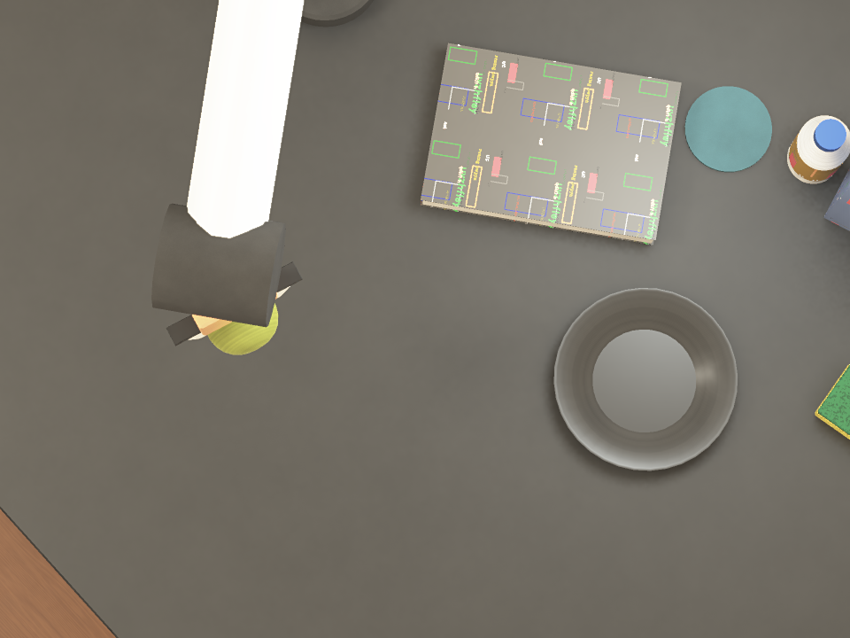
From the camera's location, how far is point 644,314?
2740mm

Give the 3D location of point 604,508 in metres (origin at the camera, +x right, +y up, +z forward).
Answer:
(0.177, -0.187, 2.725)

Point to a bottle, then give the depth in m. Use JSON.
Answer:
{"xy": [819, 149], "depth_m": 2.667}

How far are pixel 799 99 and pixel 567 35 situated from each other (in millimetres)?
242

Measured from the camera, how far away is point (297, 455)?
8.960 feet

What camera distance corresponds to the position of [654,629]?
2.709 m

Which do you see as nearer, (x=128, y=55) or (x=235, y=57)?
(x=235, y=57)

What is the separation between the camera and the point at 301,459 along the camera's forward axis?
2.730 meters

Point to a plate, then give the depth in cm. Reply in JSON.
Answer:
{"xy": [645, 379], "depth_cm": 273.8}

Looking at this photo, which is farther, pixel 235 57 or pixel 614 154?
pixel 614 154

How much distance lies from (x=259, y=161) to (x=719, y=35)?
0.759m

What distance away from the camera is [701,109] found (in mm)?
2774

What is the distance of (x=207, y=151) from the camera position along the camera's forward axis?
2.184 meters

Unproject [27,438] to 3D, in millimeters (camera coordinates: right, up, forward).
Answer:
(-394, -118, 2733)

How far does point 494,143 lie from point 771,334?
335 mm

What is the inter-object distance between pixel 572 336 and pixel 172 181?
43.0cm

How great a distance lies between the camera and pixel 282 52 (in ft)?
7.141

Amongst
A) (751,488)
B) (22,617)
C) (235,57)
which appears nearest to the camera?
(235,57)

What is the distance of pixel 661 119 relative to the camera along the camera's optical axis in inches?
108.07
